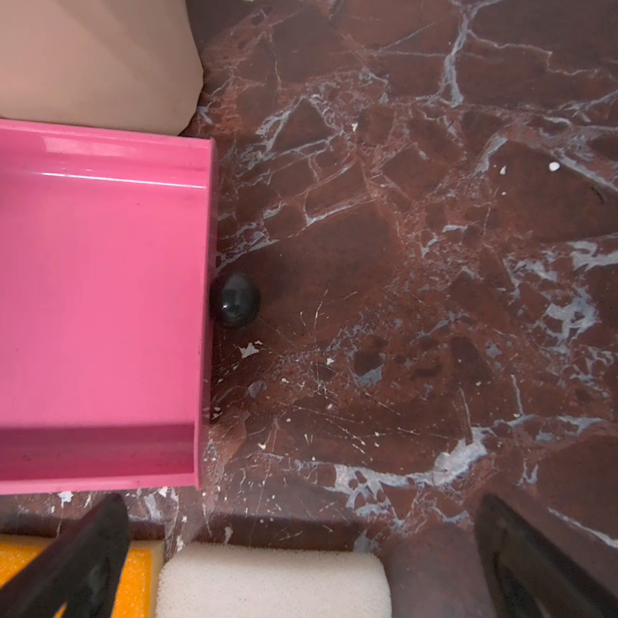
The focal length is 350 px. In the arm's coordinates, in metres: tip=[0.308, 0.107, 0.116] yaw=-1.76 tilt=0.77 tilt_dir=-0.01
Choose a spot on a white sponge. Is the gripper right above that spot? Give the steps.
White sponge: at (218, 580)
Where the gripper would land: (332, 465)
Gap right in the picture ≈ -0.054 m
Gap up in the picture ≈ -0.048 m
Picture right, in the arm's axes = (cos(yaw), sin(yaw)) = (cos(-1.76), sin(-1.76)) = (-0.188, -0.982)
Picture up, in the arm's axes = (-sin(yaw), cos(yaw)) = (0.982, -0.188)
Move = gap right × picture right + gap up × picture up = -0.054 × (-0.188, -0.982) + (-0.048) × (0.982, -0.188) = (-0.037, 0.062) m
Goal = tip + move = (0.308, 0.107) + (-0.037, 0.062) = (0.271, 0.169) m
Length of the move = √((-0.037)² + 0.062²) = 0.072 m
Lined up (within 0.02 m)? 0.072 ≥ 0.02, so no
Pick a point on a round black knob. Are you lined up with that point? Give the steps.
Round black knob: at (235, 294)
Where the gripper would land: (332, 465)
Gap right in the picture ≈ -0.046 m
Gap up in the picture ≈ 0.082 m
Picture right, in the arm's axes = (cos(yaw), sin(yaw)) = (cos(-1.76), sin(-1.76)) = (-0.188, -0.982)
Picture up, in the arm's axes = (-sin(yaw), cos(yaw)) = (0.982, -0.188)
Move = gap right × picture right + gap up × picture up = -0.046 × (-0.188, -0.982) + 0.082 × (0.982, -0.188) = (0.089, 0.030) m
Goal = tip + move = (0.308, 0.107) + (0.089, 0.030) = (0.397, 0.137) m
Length of the move = √(0.089² + 0.030²) = 0.094 m
Lined up (within 0.02 m)? 0.094 ≥ 0.02, so no
